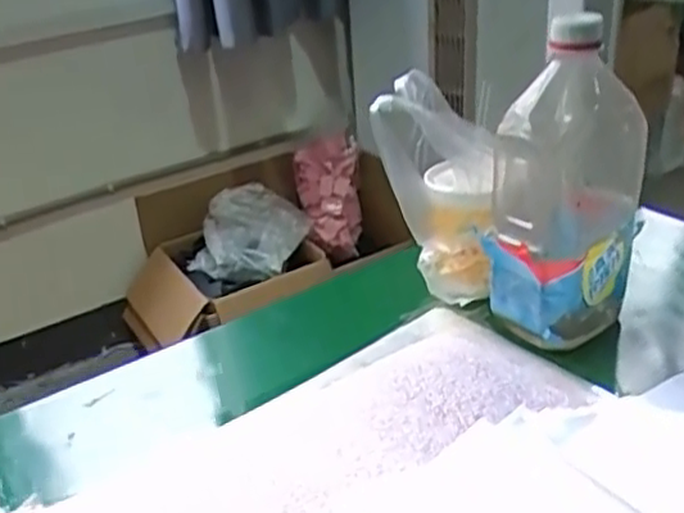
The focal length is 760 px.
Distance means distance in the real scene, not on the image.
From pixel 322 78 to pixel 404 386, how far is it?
1.755m

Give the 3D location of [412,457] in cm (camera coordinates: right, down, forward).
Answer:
(4.1, 11.6, 44.6)

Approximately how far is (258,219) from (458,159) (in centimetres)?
148.7

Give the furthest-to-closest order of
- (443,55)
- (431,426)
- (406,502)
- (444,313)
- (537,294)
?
(443,55) → (444,313) → (537,294) → (431,426) → (406,502)

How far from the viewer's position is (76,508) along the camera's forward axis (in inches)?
18.19

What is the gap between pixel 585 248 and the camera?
1.659 ft

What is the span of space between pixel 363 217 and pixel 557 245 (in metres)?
1.642

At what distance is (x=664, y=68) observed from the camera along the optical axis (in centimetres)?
225.7

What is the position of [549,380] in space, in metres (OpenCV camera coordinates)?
(0.132, 0.079, 0.496)

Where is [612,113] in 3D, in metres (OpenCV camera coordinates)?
(0.171, -0.091, 0.495)

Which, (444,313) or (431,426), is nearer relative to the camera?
(431,426)

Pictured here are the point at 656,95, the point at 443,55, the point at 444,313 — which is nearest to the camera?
the point at 444,313

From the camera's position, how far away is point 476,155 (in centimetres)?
60.2

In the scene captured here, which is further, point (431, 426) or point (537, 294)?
point (537, 294)

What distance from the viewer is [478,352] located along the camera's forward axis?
526 mm

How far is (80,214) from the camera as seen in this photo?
189.9cm

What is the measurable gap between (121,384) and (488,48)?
1352 mm

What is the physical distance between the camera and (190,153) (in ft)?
7.330

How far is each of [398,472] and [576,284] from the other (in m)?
0.182

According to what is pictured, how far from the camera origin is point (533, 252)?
0.508m

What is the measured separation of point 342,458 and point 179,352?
190mm

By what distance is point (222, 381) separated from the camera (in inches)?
22.69

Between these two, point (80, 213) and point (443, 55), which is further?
point (80, 213)
